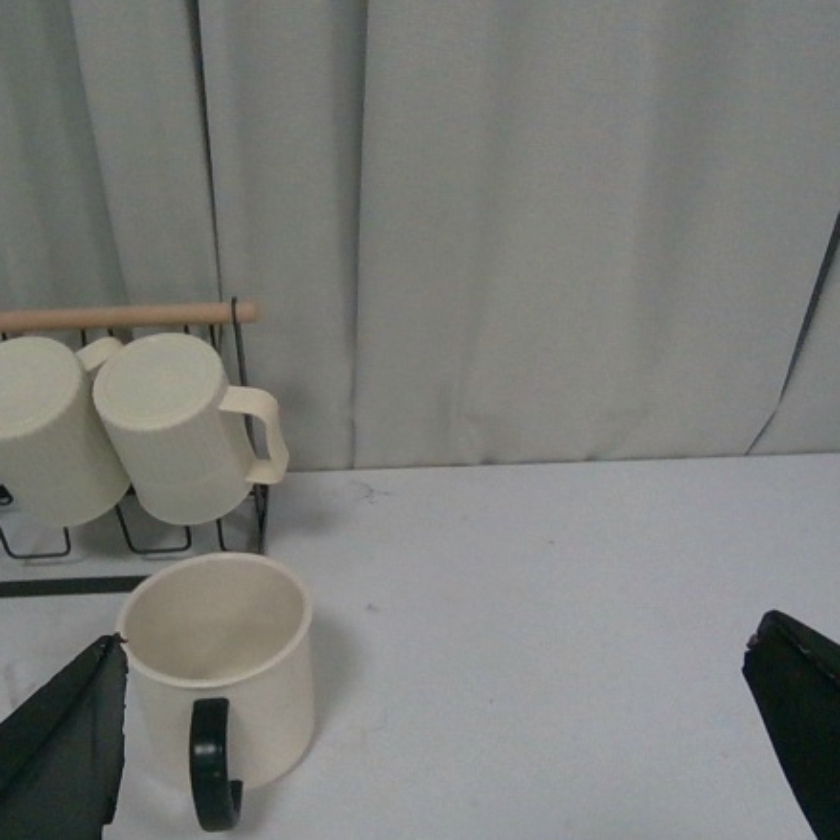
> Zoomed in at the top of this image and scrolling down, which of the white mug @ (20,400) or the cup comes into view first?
the white mug
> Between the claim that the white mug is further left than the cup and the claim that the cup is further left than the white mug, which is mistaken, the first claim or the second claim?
the second claim
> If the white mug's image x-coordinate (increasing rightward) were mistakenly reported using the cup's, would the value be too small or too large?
too large
